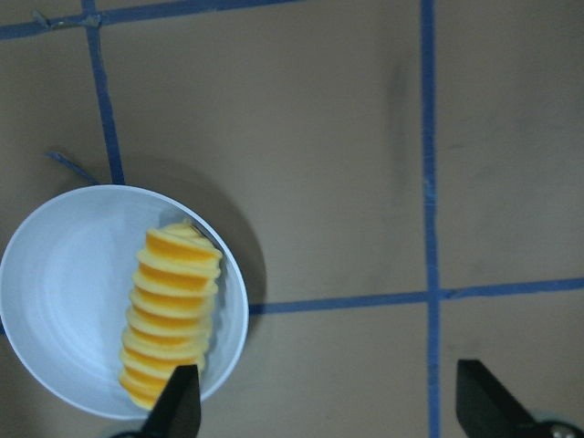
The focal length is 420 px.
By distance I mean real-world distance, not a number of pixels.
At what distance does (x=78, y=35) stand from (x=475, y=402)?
1.122ft

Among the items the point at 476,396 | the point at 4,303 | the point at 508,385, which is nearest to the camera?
the point at 476,396

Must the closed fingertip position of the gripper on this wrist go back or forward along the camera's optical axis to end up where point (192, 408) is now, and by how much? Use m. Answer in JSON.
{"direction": "back", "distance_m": 0.025}

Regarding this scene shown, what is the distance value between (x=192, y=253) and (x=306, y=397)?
0.17 meters

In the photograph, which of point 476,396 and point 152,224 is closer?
point 476,396

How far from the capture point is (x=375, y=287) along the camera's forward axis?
34.7 centimetres

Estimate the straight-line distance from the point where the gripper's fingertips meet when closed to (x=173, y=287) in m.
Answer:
0.17

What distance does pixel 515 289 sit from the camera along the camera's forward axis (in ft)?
1.13

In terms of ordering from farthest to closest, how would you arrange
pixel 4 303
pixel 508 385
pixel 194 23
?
pixel 508 385
pixel 4 303
pixel 194 23

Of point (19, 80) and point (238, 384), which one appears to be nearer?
point (19, 80)

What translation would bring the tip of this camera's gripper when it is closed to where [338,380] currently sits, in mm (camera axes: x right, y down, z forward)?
(27, 80, 206)

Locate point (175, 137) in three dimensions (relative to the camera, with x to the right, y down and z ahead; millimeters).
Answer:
(-91, -64, 327)

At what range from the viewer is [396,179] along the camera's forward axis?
32.7cm

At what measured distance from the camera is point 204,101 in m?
0.32

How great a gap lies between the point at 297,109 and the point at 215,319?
0.592 ft

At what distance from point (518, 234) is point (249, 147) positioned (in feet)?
0.73

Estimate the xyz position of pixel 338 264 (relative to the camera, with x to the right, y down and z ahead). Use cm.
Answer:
(3.6, 3.5, 34.4)

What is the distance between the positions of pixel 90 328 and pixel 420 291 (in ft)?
0.91

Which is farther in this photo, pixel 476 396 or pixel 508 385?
pixel 508 385

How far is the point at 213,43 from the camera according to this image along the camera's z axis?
310mm

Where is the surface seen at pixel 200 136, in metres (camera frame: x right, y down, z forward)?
(-0.071, -0.065, 0.326)

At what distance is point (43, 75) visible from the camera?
0.32 meters

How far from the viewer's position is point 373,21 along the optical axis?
303mm

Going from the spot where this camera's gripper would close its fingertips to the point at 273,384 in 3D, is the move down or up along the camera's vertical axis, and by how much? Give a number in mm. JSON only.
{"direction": "down", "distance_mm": 85}

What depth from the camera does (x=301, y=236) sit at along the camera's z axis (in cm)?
34.0

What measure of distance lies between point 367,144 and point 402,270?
4.15 inches

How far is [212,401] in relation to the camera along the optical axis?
1.231 feet
